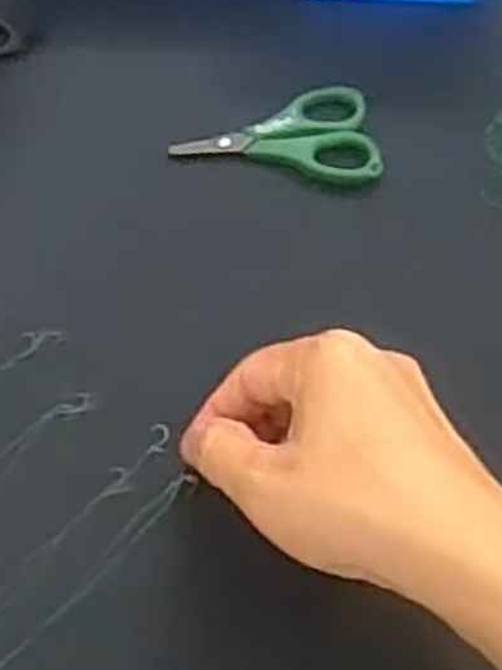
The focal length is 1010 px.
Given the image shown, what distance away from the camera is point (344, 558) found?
311mm

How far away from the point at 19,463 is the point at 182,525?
6.6 cm

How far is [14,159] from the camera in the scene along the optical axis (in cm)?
47.9

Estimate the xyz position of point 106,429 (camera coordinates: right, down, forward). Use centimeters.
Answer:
(-5.6, 3.6, 39.7)

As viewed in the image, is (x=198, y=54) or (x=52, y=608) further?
(x=198, y=54)

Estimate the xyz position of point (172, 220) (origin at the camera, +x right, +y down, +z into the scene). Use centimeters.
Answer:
(-3.6, -5.2, 45.8)

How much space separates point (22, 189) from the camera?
18.38 inches

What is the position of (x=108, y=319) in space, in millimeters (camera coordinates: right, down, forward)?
(-60, -7, 429)

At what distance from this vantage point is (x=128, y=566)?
1.227 feet

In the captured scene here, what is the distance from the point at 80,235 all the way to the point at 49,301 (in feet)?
0.124

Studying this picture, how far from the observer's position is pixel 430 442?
0.310m

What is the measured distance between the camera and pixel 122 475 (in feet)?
1.260

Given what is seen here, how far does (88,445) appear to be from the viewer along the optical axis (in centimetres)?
39.3

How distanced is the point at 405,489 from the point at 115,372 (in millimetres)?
154

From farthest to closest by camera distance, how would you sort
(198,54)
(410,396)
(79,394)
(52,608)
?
1. (198,54)
2. (79,394)
3. (52,608)
4. (410,396)

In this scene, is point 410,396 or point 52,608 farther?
point 52,608

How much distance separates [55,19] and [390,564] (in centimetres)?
36.3

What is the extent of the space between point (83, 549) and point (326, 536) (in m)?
0.102

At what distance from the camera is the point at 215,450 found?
1.107ft

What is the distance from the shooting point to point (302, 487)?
0.313 metres

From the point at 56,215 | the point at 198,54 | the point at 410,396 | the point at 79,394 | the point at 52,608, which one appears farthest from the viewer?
the point at 198,54

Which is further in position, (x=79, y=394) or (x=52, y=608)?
(x=79, y=394)
